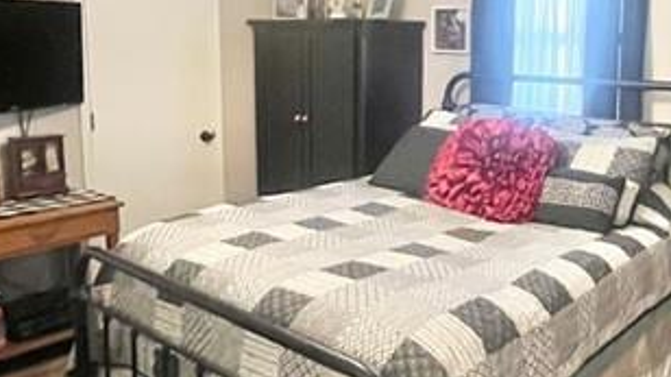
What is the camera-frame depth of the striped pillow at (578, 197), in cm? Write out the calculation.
Edges: (540, 194), (618, 210)
True size across the line of sight ≈ 32.8 cm
Size in the image = √((618 - 540)² + (210 - 194)²) = 80 px
Focal length ≈ 690 px
Depth = focal length · true size / size in the image = 690 · 32.8 / 80 = 282.9 cm
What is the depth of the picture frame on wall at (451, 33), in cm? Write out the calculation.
Edges: (449, 6), (449, 55)
True size across the line of sight ≈ 29.4 cm
Size in the image = 55 - 6 = 49 px
Depth = focal length · true size / size in the image = 690 · 29.4 / 49 = 414.0 cm
